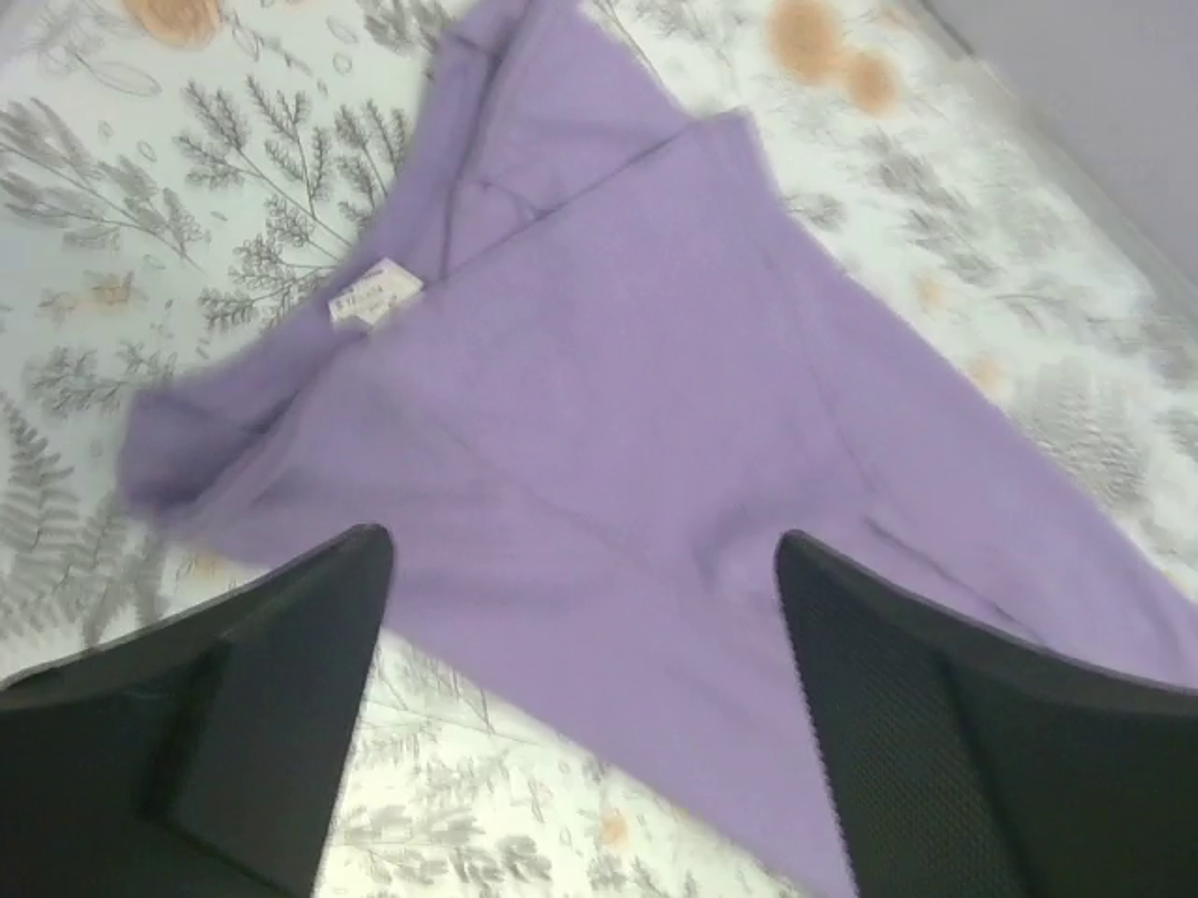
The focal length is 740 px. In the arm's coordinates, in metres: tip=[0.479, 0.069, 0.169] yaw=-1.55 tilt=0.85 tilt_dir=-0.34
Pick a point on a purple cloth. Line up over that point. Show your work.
Purple cloth: pixel (633, 382)
Spot straight below the gripper: (435, 465)
Error right in the picture ≈ 0.084 m
Error up in the picture ≈ 0.033 m
Picture right, in the arm's axes = (cos(yaw), sin(yaw)) = (cos(-1.55), sin(-1.55)) = (0.021, -1.000)
Picture up, in the arm's axes = (-sin(yaw), cos(yaw)) = (1.000, 0.021)
Move = error right * picture right + error up * picture up = 0.084 * (0.021, -1.000) + 0.033 * (1.000, 0.021) = (0.035, -0.083) m
Target = tip + move = (0.479, 0.069) + (0.035, -0.083) = (0.514, -0.014) m
Distance to move = sqrt(0.035^2 + (-0.083)^2) = 0.090 m
Lined up before moving (within 0.02 m)? 0.090 >= 0.02, so no
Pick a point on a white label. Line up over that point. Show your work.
White label: pixel (388, 285)
Spot straight below the gripper: (435, 465)
Error right in the picture ≈ -0.018 m
Error up in the picture ≈ 0.068 m
Picture right, in the arm's axes = (cos(yaw), sin(yaw)) = (cos(-1.55), sin(-1.55)) = (0.021, -1.000)
Picture up, in the arm's axes = (-sin(yaw), cos(yaw)) = (1.000, 0.021)
Move = error right * picture right + error up * picture up = -0.018 * (0.021, -1.000) + 0.068 * (1.000, 0.021) = (0.068, 0.019) m
Target = tip + move = (0.479, 0.069) + (0.068, 0.019) = (0.547, 0.088) m
Distance to move = sqrt(0.068^2 + 0.019^2) = 0.071 m
Lined up before moving (within 0.02 m)? 0.071 >= 0.02, so no
